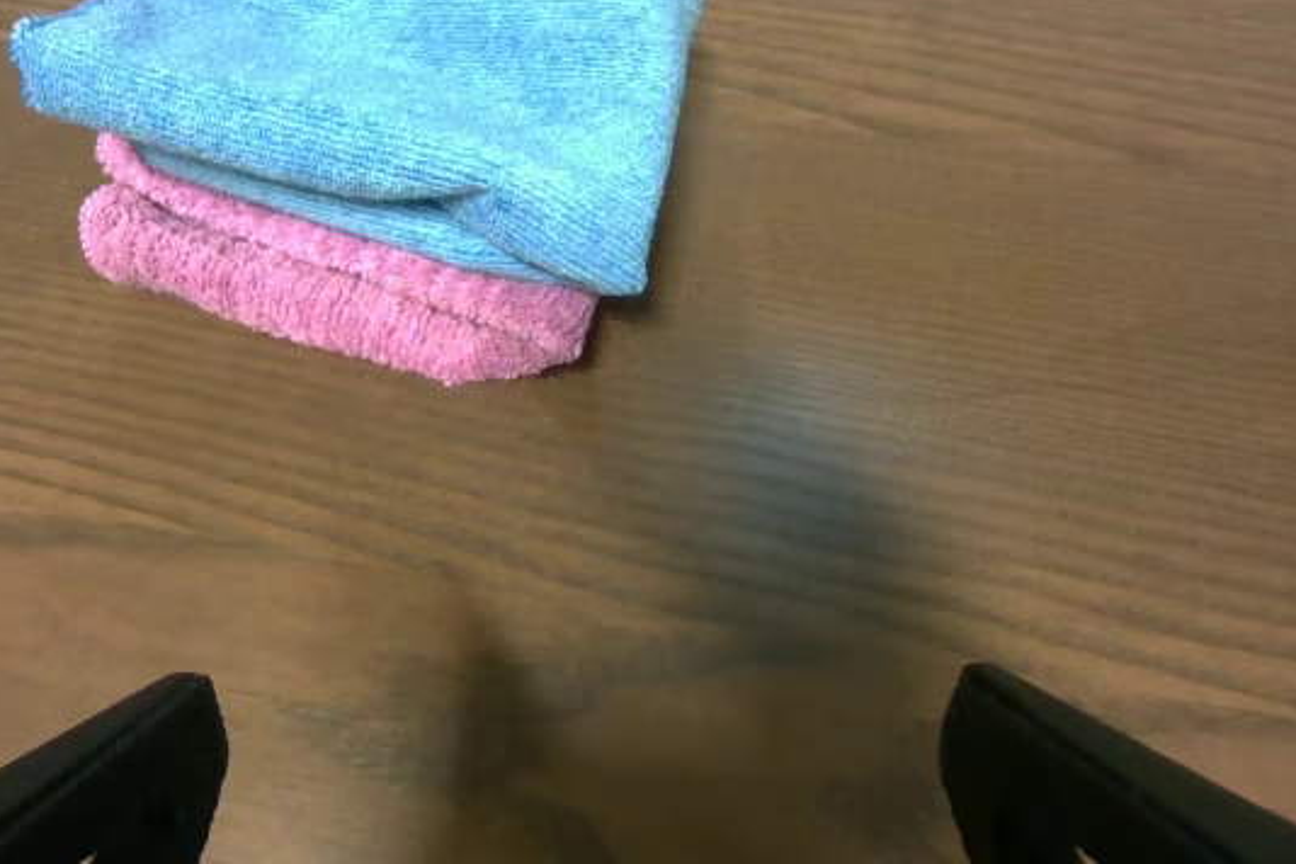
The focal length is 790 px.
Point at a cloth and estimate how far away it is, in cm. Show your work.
Position in the image: (316, 285)
Endpoints: (88, 200), (572, 361)
Size in pixels = sqrt((572 - 88)**2 + (361 - 200)**2) = 510 px
Physical size ~ 14.5 cm
Depth = focal length * physical size / size in pixels = 790 * 14.5 / 510 = 22.5 cm
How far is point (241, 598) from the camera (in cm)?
19.3
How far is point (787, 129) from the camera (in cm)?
27.2
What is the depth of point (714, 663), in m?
0.183
